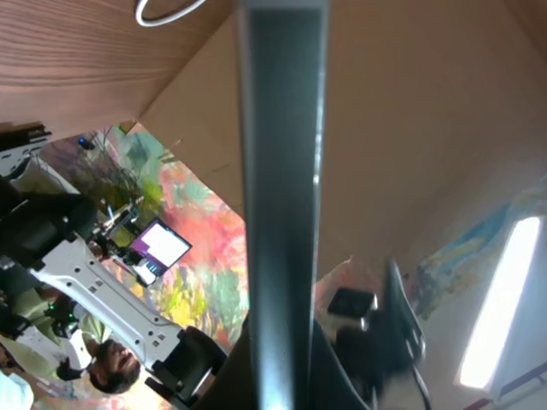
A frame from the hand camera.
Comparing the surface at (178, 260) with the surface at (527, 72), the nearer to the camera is the surface at (527, 72).
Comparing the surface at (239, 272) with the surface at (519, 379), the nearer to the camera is the surface at (519, 379).
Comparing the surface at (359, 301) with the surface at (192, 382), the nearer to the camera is the surface at (359, 301).
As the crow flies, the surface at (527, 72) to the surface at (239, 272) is 236.7 centimetres.
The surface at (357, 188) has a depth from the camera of 90.4 centimetres.
